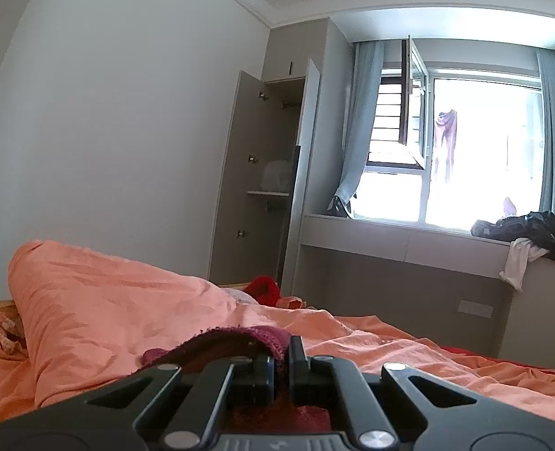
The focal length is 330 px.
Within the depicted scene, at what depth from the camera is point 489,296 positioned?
6.123 feet

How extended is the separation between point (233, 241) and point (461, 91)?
223.6 centimetres

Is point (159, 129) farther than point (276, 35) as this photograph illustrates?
No

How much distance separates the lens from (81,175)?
1.414m

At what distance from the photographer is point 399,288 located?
7.265 feet

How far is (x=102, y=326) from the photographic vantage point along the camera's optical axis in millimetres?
547

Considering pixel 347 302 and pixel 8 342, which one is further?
pixel 347 302

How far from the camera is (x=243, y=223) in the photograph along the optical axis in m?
2.414

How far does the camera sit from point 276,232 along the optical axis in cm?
272.7

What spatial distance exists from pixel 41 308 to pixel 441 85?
9.741 feet

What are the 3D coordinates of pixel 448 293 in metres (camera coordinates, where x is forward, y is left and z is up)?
(2.027, -1.173, -0.434)

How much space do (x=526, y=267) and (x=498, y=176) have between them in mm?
1129

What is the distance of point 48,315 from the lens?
49.9 centimetres

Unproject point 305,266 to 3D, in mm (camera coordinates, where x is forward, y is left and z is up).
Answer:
(2159, -183, -265)

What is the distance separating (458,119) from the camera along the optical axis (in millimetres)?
2413

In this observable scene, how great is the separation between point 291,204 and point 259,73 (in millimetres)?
1154

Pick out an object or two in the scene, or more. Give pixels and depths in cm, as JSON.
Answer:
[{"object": "rumpled orange duvet", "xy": [105, 302], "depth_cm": 66.5}, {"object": "open wardrobe", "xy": [262, 168], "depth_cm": 250.6}]

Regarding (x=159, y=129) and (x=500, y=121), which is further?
(x=500, y=121)
